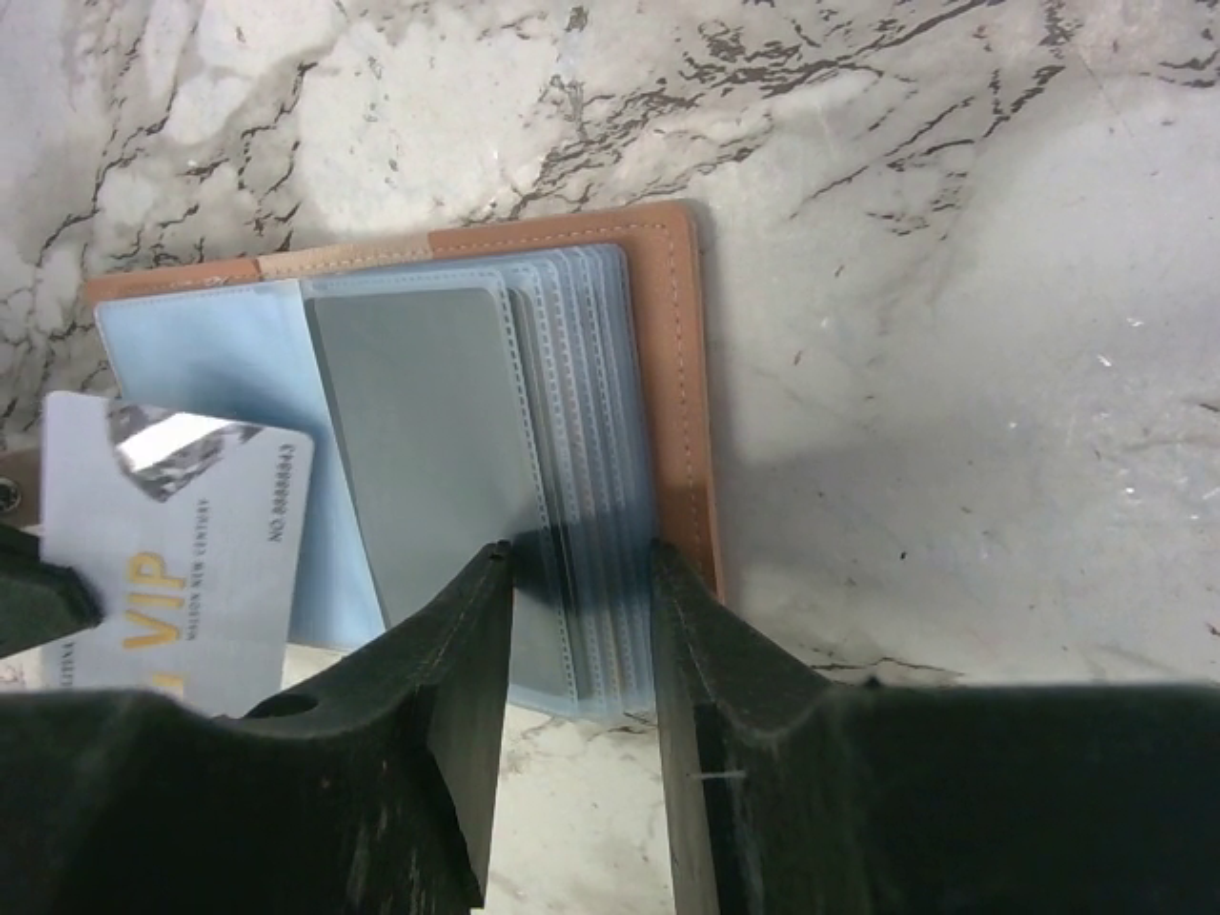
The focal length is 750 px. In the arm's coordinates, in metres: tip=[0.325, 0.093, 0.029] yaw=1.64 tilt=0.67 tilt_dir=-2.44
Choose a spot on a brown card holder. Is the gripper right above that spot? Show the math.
Brown card holder: pixel (654, 233)
Going straight down, the gripper lands at: (586, 560)
Gap right in the image ~ 0.010 m
Gap up in the image ~ 0.062 m
Image right, in the arm's axes = (cos(yaw), sin(yaw)) = (cos(1.64), sin(1.64)) = (-0.069, 0.998)
Image up, in the arm's axes = (-sin(yaw), cos(yaw)) = (-0.998, -0.069)
Move = gap right * image right + gap up * image up = 0.010 * (-0.069, 0.998) + 0.062 * (-0.998, -0.069) = (-0.063, 0.006) m
Goal = tip + move = (0.325, 0.093) + (-0.063, 0.006) = (0.262, 0.099) m
Length of the move = sqrt((-0.063)**2 + 0.006**2) = 0.063 m
Lined up (within 0.02 m)? 0.063 >= 0.02, so no
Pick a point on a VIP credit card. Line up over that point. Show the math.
VIP credit card: pixel (176, 509)
Going straight down, the gripper lands at: (586, 560)
Gap right in the image ~ -0.093 m
Gap up in the image ~ 0.003 m
Image right, in the arm's axes = (cos(yaw), sin(yaw)) = (cos(1.64), sin(1.64)) = (-0.069, 0.998)
Image up, in the arm's axes = (-sin(yaw), cos(yaw)) = (-0.998, -0.069)
Move = gap right * image right + gap up * image up = -0.093 * (-0.069, 0.998) + 0.003 * (-0.998, -0.069) = (0.003, -0.093) m
Goal = tip + move = (0.325, 0.093) + (0.003, -0.093) = (0.328, 0.000) m
Length of the move = sqrt(0.003**2 + (-0.093)**2) = 0.093 m
Already lined up (within 0.02 m)? 0.093 >= 0.02, so no
